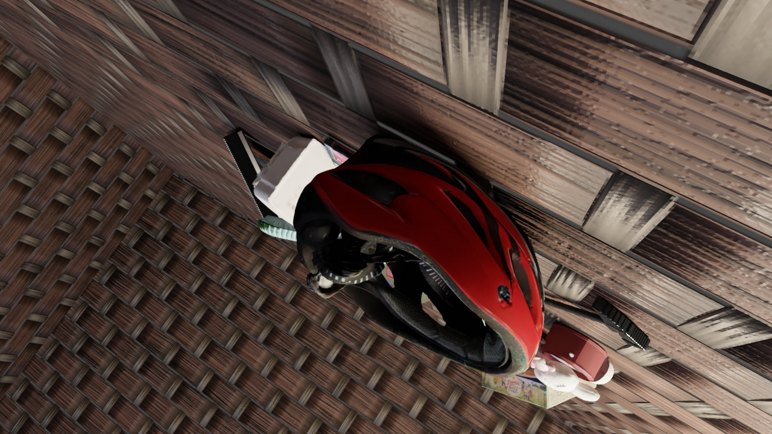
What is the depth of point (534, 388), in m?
0.96
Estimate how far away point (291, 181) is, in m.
0.72
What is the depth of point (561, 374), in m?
0.82
